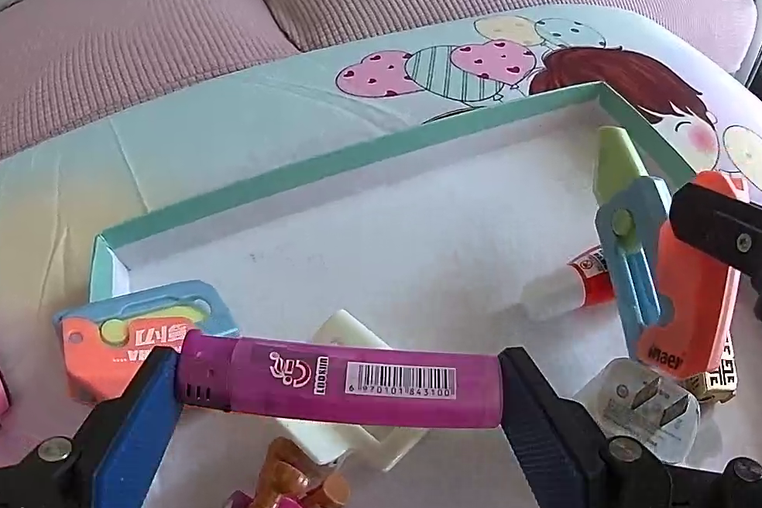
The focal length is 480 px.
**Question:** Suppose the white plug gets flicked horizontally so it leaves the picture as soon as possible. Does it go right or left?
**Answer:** right

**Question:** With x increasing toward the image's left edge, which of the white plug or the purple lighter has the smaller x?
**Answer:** the white plug

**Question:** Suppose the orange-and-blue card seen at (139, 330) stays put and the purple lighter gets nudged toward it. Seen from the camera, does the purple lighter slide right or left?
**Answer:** left

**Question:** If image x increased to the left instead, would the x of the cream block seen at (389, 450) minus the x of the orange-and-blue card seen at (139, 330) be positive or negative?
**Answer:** negative

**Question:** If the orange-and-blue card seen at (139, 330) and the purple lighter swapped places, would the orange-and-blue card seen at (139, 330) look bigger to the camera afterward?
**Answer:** yes

